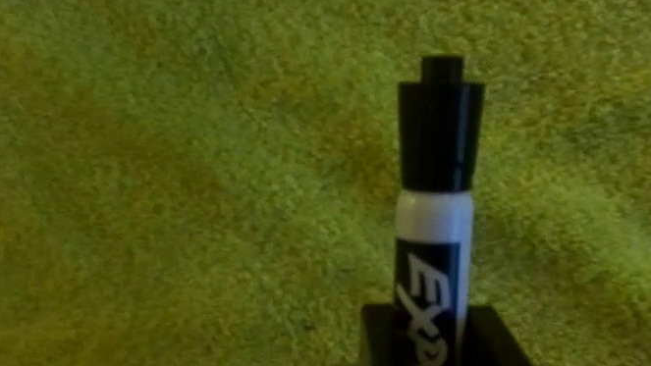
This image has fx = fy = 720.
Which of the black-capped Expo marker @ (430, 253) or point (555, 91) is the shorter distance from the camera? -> black-capped Expo marker @ (430, 253)
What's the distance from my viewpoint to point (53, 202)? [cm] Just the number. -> 23
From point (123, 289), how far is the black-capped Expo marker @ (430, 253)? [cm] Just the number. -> 13
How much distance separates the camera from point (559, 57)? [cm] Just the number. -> 20
